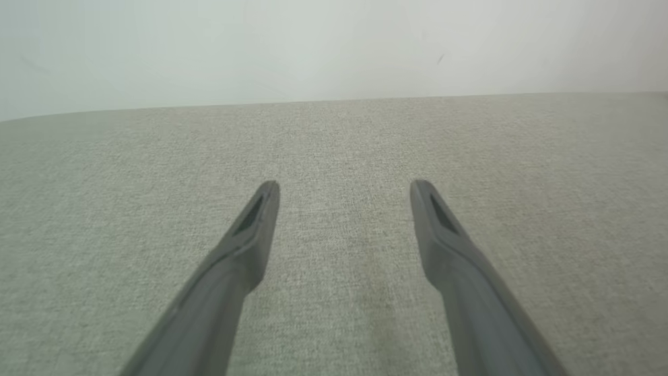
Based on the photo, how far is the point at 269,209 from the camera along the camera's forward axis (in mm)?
96

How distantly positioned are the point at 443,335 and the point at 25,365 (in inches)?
6.63

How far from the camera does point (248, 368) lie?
0.125m

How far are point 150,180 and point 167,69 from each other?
1.057 feet

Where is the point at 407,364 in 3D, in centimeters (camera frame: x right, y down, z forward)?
(2.9, 6.9, 12.6)

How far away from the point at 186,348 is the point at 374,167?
0.590ft

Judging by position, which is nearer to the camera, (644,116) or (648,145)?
(648,145)

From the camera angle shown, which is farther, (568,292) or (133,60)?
(133,60)

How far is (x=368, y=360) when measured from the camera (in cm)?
12.7

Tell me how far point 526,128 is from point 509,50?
12.24 inches

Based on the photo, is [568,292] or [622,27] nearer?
[568,292]

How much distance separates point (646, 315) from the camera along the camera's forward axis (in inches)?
5.48

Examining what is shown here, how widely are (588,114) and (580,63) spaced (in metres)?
0.315

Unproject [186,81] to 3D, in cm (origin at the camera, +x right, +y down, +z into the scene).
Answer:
(-21.9, -15.9, 47.8)

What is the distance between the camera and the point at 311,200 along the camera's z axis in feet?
0.645

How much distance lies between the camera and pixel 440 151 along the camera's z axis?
0.800 ft

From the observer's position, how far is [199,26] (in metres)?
0.441

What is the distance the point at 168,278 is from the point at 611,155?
1.050 ft

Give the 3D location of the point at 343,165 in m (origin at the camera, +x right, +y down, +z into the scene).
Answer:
(0.007, -0.016, 0.227)

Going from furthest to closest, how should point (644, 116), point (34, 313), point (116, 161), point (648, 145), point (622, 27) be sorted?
point (622, 27), point (644, 116), point (648, 145), point (116, 161), point (34, 313)

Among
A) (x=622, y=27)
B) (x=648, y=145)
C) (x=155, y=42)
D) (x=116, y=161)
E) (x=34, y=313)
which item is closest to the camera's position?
(x=34, y=313)

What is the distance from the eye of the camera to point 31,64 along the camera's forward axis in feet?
1.412

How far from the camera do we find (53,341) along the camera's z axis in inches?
5.16
